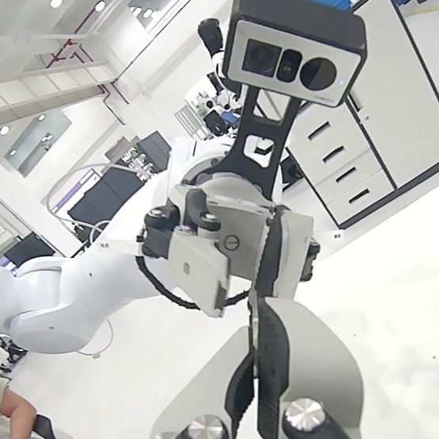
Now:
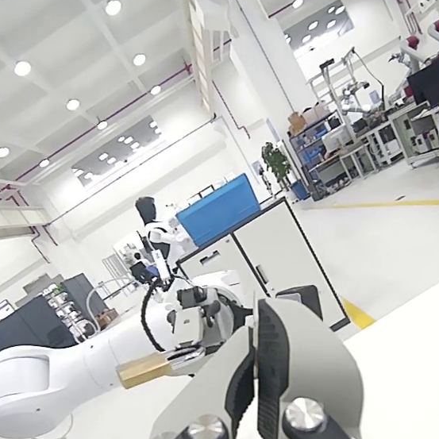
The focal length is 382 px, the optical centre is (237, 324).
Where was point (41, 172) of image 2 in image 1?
[99, 18]
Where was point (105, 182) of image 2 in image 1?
[166, 19]
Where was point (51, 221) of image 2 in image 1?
[118, 75]
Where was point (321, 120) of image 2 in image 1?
out of view
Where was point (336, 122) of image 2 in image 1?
out of view
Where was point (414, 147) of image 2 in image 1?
out of view
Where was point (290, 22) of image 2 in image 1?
out of view
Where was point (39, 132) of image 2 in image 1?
out of view
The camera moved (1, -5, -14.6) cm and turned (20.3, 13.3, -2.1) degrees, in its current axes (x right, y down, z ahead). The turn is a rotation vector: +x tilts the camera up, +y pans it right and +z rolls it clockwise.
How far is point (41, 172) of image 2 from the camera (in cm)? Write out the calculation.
Same point in image 1: (99, 18)
Lens distortion: too large to triangulate
Depth ≈ 597.5 cm
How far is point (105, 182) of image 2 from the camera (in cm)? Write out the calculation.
Same point in image 1: (166, 19)
Lens distortion: too large to triangulate
Depth ≈ 608.9 cm
